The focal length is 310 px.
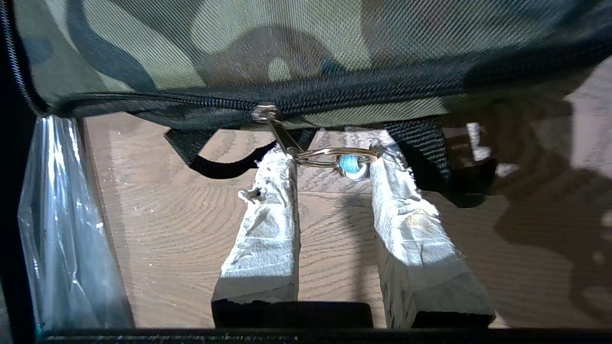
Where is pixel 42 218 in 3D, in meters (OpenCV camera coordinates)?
(-0.402, 0.066, 0.466)

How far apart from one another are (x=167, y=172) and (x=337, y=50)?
0.363m

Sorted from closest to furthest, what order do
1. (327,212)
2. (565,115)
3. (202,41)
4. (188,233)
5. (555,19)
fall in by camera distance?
(555,19), (202,41), (565,115), (327,212), (188,233)

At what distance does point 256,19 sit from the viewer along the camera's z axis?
5.05 inches

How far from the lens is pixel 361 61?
11.9cm

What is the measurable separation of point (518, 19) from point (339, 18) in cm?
5.9

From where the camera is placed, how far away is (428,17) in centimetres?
10.6

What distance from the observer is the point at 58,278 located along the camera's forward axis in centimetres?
46.1

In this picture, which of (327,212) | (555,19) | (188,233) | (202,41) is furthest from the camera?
(188,233)

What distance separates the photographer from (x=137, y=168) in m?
0.448

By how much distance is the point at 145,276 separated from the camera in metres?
0.469

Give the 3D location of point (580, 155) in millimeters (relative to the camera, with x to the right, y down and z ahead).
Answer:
(196, -13, 219)

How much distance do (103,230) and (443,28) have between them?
54.0 cm

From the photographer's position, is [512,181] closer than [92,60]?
No

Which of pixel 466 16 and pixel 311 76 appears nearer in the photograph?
pixel 466 16

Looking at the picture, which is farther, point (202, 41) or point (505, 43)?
point (202, 41)

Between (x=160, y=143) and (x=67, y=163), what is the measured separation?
18.6cm

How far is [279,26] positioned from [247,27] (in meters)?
0.015

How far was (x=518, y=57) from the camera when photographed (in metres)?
0.104

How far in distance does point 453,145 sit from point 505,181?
0.048m

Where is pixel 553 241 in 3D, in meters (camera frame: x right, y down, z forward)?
(0.188, 0.051, 0.233)

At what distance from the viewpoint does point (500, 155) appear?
241mm

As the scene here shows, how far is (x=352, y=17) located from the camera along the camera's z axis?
11.5cm
